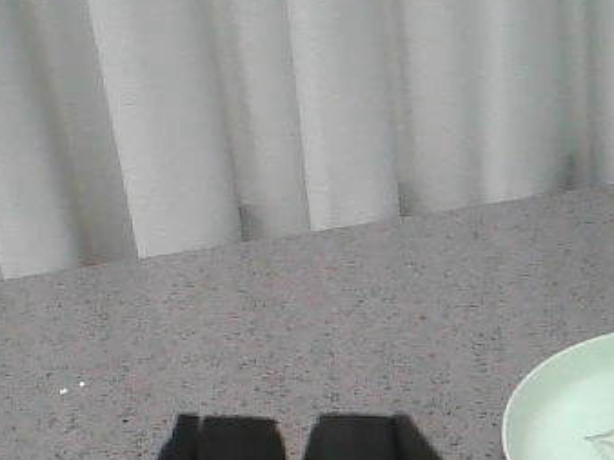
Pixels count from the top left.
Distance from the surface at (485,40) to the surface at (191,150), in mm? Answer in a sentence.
distance from the surface at (191,150) to the surface at (485,40) is roughly 230 mm
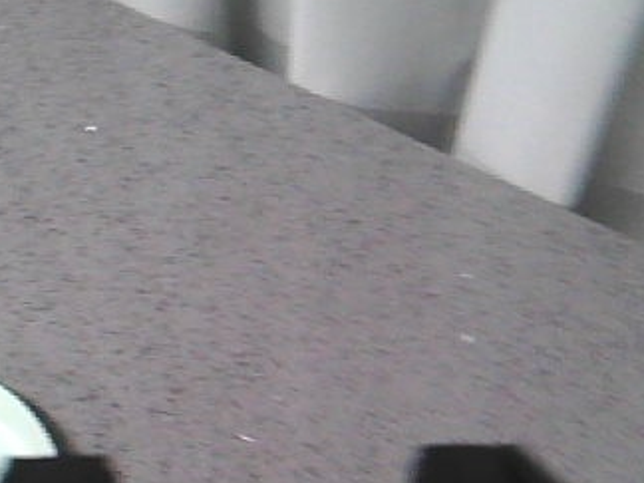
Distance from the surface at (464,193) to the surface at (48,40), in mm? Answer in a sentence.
distance from the surface at (48,40) to the surface at (464,193) is roughly 265 mm
